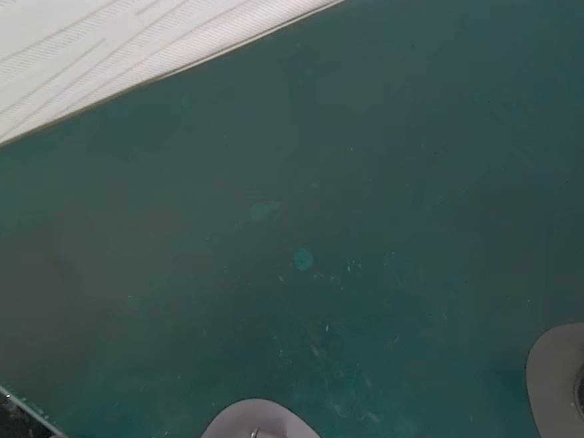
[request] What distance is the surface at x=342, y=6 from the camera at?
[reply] 382 millimeters.
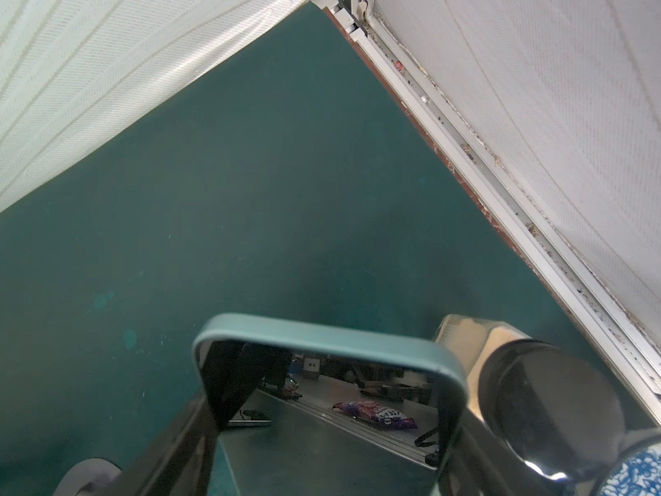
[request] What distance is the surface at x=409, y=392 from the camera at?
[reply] 76 millimeters.
